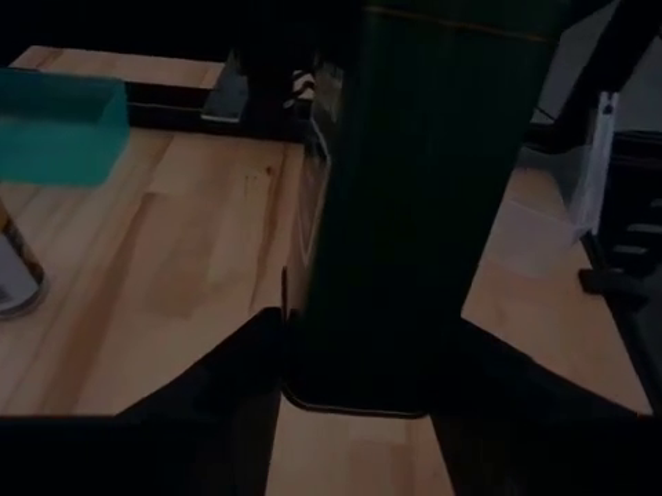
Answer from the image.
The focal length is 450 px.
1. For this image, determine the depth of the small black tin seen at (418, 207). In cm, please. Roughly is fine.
Around 7 cm.
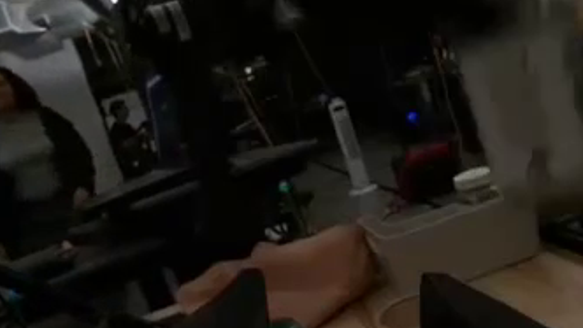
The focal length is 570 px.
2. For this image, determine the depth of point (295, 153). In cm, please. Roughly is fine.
Around 136 cm.
